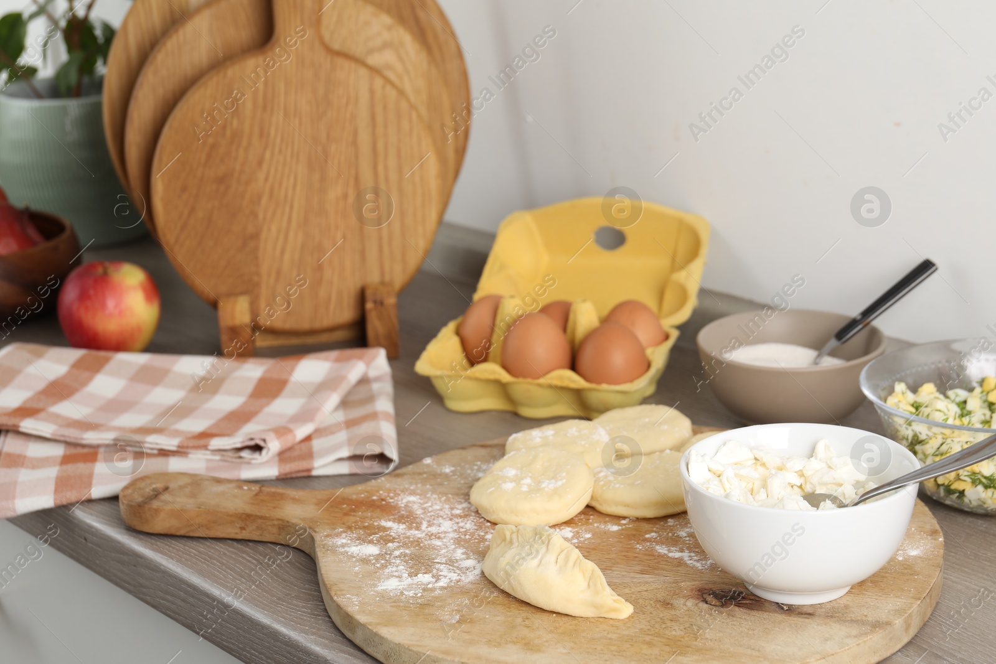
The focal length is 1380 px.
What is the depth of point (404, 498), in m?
0.848
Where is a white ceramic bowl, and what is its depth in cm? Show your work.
Position in the image: (796, 534)
Edges: (696, 536), (916, 500)
Size in the image = √((916 - 696)² + (536 - 500)²) = 223 px
Physical size ≈ 11.4 cm
Distance = focal length × physical size / size in the image = 1380 × 11.4 / 223 = 70.5 cm
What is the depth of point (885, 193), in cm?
95.7
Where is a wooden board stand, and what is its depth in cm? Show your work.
Position in the image: (258, 335)
Edges: (218, 332), (396, 320)
Size in the image = √((396 - 218)² + (332 - 320)²) = 178 px
Physical size ≈ 14.0 cm
Distance = focal length × physical size / size in the image = 1380 × 14.0 / 178 = 108.5 cm
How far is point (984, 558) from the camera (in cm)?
78.8
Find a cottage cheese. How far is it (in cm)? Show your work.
Position in the image: (776, 476)
Edges: (688, 470), (871, 484)
Size in the image = √((871 - 688)² + (484 - 470)²) = 184 px
Physical size ≈ 10.0 cm
Distance = focal length × physical size / size in the image = 1380 × 10.0 / 184 = 75.0 cm
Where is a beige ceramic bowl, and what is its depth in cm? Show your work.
Position in the image: (785, 383)
Edges: (703, 361), (881, 353)
Size in the image = √((881 - 703)² + (361 - 353)²) = 178 px
Physical size ≈ 11.8 cm
Distance = focal length × physical size / size in the image = 1380 × 11.8 / 178 = 91.5 cm
